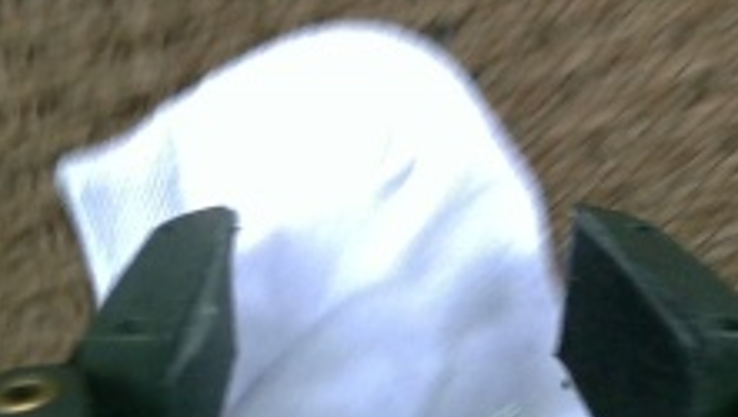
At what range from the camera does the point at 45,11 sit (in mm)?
131

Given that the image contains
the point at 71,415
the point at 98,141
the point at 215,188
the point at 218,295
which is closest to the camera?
the point at 71,415

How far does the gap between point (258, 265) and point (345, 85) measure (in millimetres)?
33

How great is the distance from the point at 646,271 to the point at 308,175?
4.8 cm

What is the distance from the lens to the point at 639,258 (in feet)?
0.275

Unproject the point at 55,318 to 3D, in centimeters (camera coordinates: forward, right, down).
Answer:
(12.0, -5.4, 1.9)

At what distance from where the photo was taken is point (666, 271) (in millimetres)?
82

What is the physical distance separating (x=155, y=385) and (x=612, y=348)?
0.169 feet

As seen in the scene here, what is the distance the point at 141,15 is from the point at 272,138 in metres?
0.045

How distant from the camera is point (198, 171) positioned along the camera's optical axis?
10.6 cm

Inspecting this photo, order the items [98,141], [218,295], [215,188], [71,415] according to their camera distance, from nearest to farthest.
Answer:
[71,415], [218,295], [215,188], [98,141]

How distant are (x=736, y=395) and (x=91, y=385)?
0.204 ft

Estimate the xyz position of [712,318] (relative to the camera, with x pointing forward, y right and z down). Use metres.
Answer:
(0.073, 0.034, 0.011)

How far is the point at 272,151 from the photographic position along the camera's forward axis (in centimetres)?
10.8

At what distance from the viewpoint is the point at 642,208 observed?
0.451 ft

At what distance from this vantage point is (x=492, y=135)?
0.127 meters

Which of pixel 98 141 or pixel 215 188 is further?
pixel 98 141

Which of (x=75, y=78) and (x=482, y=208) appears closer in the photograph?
(x=482, y=208)

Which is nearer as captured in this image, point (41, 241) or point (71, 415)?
point (71, 415)

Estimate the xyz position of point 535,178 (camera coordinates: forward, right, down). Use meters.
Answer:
(0.136, 0.031, -0.006)

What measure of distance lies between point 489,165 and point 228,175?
0.129ft

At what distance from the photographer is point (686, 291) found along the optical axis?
7.8 centimetres

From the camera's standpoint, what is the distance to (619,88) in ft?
0.467
